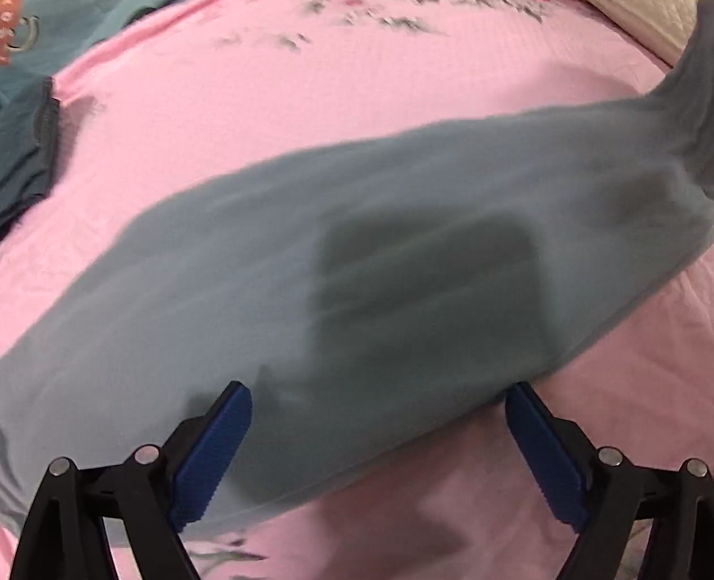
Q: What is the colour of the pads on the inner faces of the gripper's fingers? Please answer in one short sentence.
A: The pads are blue.
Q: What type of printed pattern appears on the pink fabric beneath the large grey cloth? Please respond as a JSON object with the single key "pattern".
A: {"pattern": "floral"}
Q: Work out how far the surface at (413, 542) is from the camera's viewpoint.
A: 10.1 cm
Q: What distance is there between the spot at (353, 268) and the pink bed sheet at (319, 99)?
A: 13.8 cm
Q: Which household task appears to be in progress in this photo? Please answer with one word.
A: Folding
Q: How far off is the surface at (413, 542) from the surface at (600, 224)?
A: 16.5 cm
